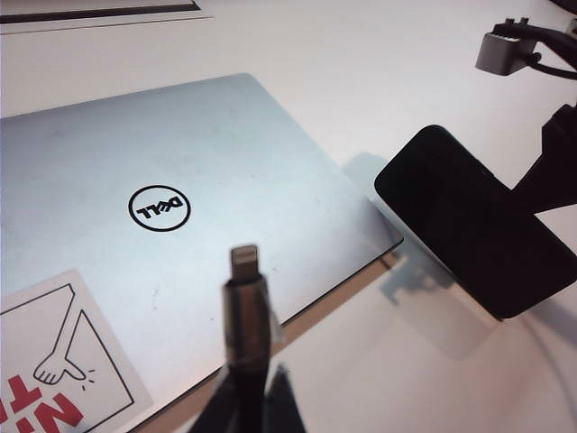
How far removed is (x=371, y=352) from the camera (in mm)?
290

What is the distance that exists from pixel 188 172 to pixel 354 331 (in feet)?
0.56

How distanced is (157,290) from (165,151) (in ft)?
0.39

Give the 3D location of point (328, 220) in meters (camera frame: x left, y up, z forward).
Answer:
(-0.026, -0.002, 0.327)

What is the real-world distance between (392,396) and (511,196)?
6.65 inches

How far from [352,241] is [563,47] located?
0.617 ft

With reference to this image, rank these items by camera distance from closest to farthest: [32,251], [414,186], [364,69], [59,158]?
[32,251]
[59,158]
[414,186]
[364,69]

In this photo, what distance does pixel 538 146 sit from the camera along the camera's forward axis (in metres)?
0.56

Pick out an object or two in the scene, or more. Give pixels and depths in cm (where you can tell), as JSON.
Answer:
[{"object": "laptop", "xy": [136, 225], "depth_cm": 26.8}, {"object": "charging cable", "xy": [246, 306]}, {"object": "glossy black phone", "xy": [472, 220], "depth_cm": 32.7}]

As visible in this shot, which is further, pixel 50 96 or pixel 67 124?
pixel 50 96

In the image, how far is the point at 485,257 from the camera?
1.089 ft

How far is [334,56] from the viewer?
1.739 ft

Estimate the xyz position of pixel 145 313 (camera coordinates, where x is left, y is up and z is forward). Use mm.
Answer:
(87, -55, 236)

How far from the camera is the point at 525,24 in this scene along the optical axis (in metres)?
0.27

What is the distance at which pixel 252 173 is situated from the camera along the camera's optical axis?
330mm

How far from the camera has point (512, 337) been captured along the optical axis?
13.37 inches

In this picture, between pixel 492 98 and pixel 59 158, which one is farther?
pixel 492 98

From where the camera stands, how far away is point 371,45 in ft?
1.92
